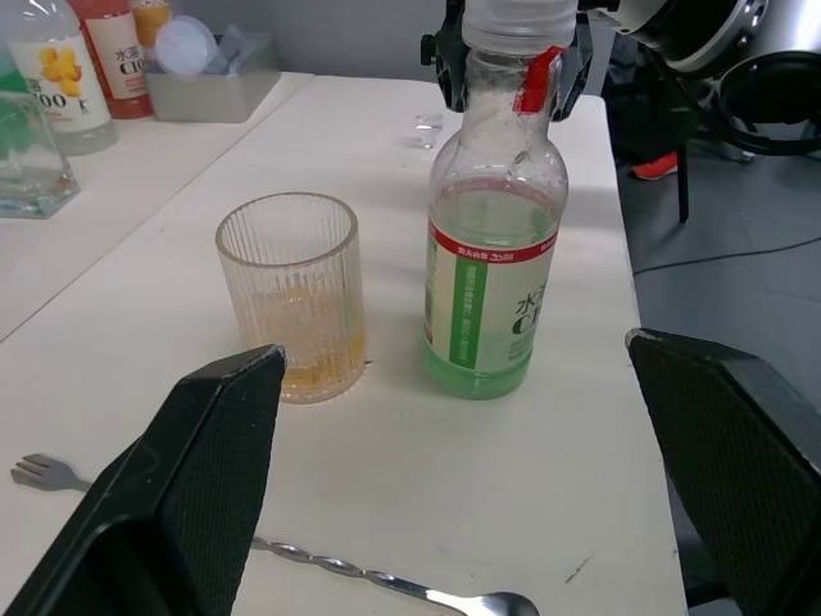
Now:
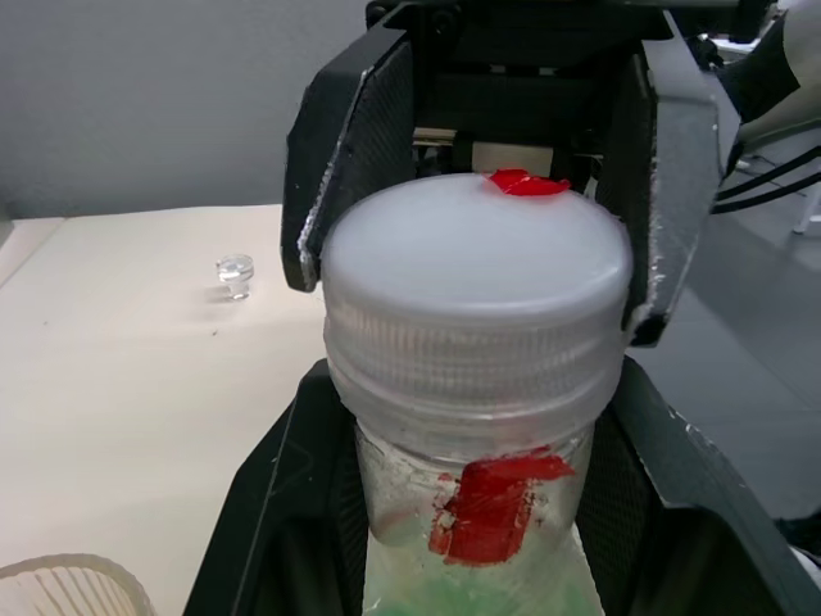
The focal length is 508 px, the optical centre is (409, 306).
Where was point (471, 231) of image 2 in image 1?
out of view
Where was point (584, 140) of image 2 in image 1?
out of view
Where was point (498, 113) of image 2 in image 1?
out of view
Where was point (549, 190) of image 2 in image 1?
out of view
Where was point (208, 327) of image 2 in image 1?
[401, 160]
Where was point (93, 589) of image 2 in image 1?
[328, 216]
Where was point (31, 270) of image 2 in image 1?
[290, 104]
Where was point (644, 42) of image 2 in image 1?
out of view
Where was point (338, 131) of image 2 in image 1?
out of view
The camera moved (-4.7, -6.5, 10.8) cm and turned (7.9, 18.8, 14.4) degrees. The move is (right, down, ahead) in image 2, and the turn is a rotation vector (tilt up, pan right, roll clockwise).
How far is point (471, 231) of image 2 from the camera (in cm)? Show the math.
In image 1: out of view, so can't triangulate
Depth by eye ≈ 6.0 cm
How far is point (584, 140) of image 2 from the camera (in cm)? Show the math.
In image 1: out of view, so can't triangulate
Depth by eye ≈ 11.0 cm
